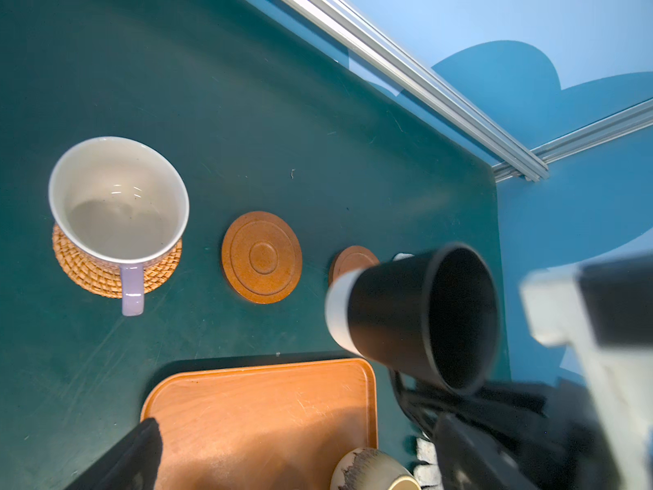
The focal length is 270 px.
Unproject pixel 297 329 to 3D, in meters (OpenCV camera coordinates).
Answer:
(-0.040, 0.105, 0.353)

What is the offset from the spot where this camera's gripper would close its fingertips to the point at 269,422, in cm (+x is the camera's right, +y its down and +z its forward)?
(-5.7, 13.8, 21.7)

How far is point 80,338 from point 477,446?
0.30 meters

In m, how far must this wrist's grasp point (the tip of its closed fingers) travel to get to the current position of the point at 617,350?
0.13

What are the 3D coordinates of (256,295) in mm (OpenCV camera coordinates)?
(-85, 58, 318)

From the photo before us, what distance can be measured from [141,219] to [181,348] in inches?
5.06

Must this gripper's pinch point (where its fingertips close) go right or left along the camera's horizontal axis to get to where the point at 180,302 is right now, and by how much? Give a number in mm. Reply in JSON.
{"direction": "left", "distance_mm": 144}

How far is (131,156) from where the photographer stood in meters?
0.20

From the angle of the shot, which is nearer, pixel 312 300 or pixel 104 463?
pixel 104 463

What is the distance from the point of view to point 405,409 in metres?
0.21

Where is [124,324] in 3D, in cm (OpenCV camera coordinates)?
(-19.4, 7.1, 23.9)

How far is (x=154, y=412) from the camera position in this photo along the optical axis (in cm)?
23.7

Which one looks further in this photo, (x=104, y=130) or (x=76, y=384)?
(x=104, y=130)

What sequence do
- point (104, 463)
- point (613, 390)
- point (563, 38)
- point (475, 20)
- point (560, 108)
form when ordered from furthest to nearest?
1. point (560, 108)
2. point (563, 38)
3. point (475, 20)
4. point (613, 390)
5. point (104, 463)

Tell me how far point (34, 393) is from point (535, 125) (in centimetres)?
89.5

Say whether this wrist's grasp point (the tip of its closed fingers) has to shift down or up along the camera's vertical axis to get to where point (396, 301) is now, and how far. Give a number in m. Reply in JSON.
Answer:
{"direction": "up", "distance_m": 0.024}

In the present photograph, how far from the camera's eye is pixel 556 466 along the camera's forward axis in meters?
0.14

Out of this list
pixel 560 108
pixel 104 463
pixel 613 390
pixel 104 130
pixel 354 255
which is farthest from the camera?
pixel 560 108

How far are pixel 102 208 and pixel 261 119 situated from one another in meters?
0.22

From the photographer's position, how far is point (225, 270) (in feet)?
0.98

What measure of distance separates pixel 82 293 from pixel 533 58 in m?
0.71

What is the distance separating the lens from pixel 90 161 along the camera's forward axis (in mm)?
190

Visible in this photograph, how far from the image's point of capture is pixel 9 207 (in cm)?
20.5

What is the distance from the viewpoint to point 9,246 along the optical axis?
200mm

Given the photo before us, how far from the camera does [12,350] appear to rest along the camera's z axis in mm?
189

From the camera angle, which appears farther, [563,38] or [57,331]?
[563,38]

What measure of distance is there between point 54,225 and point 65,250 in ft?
0.07
